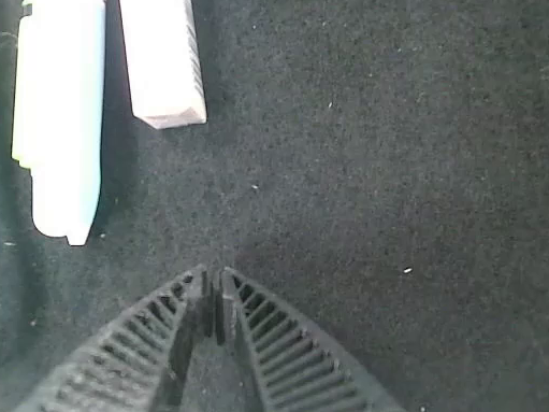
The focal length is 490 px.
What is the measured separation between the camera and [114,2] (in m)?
0.148

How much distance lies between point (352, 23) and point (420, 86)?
0.088ft

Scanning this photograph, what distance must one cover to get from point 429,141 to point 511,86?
1.07 inches

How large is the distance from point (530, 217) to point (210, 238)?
89mm

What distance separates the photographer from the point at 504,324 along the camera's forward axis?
139 mm

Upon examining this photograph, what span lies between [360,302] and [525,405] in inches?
2.02

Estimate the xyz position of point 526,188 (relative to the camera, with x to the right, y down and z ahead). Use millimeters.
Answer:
(69, -5, 139)

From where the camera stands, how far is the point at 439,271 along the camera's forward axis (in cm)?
14.0

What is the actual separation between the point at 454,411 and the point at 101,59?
0.143m

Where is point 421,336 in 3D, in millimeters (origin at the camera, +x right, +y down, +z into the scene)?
(41, 36, 138)

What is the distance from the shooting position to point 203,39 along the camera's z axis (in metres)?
0.146

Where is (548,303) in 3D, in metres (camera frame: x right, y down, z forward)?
(0.075, 0.027, 0.138)

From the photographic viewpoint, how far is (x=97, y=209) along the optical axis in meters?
0.146

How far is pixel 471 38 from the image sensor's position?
5.61 inches

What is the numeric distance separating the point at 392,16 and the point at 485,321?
89 millimetres

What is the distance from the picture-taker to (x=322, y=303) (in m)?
0.140

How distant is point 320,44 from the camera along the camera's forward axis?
0.143 meters

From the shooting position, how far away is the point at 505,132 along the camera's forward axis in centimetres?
14.0
